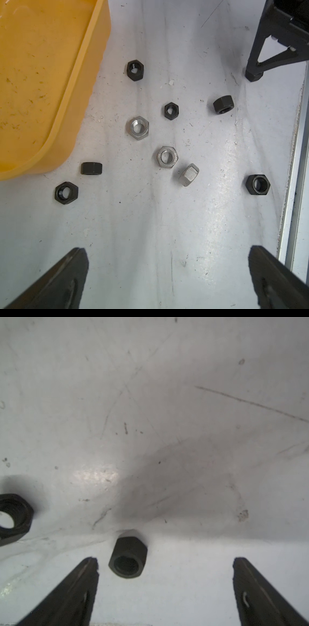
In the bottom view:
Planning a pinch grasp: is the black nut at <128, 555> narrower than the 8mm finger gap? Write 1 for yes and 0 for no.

0

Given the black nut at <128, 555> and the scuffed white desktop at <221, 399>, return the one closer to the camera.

The scuffed white desktop

